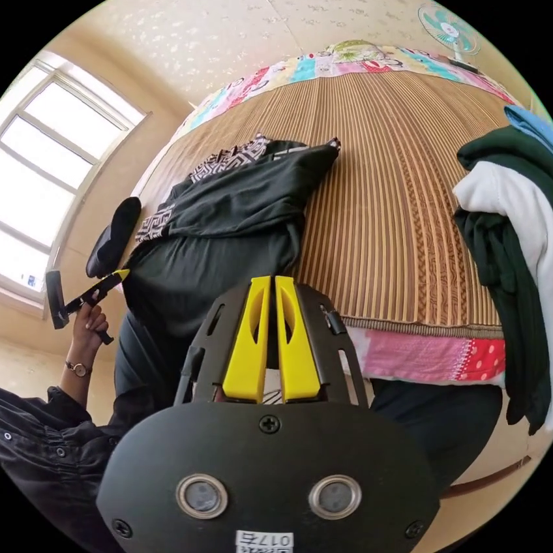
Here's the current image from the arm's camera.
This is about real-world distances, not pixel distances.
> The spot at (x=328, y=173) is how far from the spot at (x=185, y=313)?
approximately 0.342m
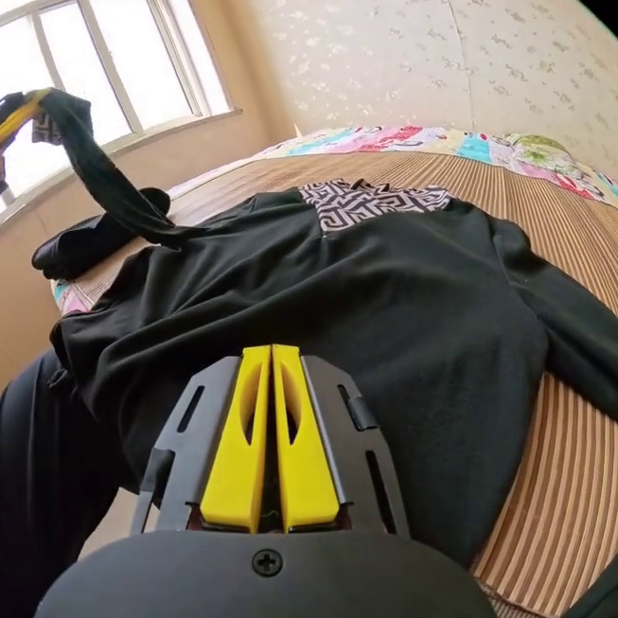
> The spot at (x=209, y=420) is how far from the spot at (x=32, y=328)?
approximately 1.523m
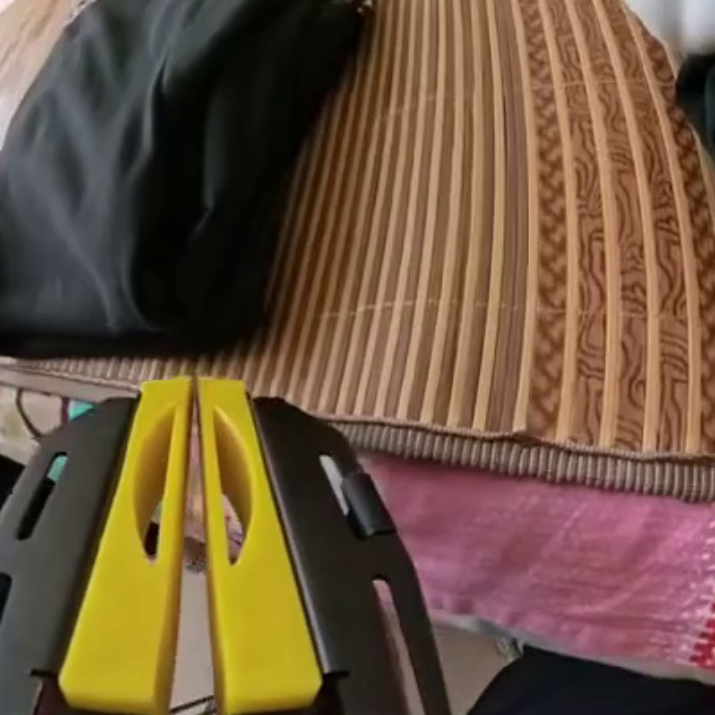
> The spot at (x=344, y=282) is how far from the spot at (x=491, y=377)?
approximately 0.070m
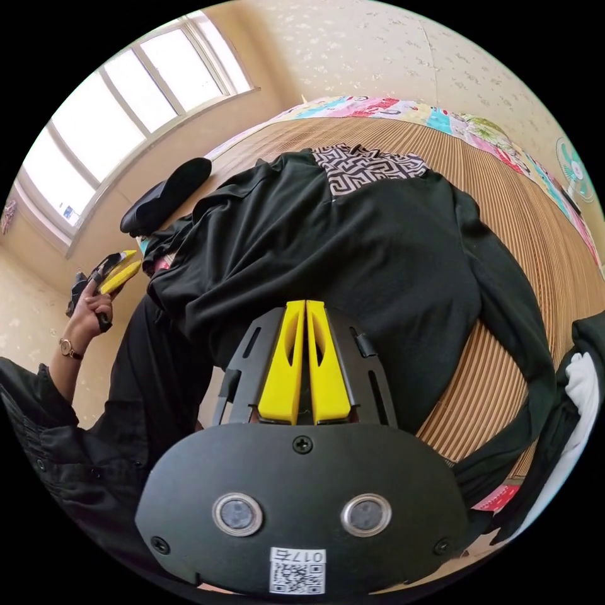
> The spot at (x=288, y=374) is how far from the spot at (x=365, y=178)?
approximately 0.269m
